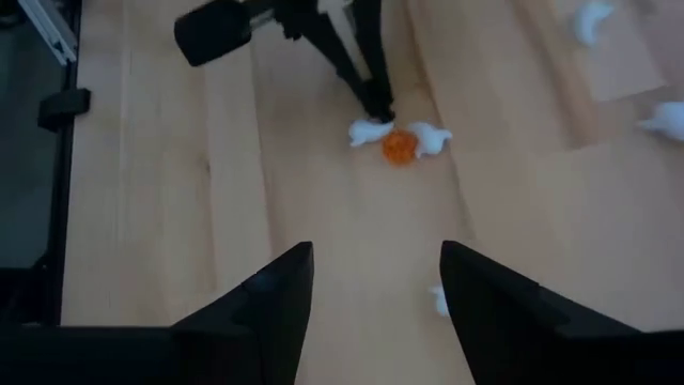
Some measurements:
Looking at pixel column 477, row 188 and pixel column 176, row 195, the one further back is pixel column 176, row 195.
The depth of pixel column 462, row 66 is ten inches.
The difference in camera distance, pixel column 179, row 131 minus pixel column 577, row 233, is four inches.
In this image, the depth of pixel column 416, row 244 is roughly nine inches.
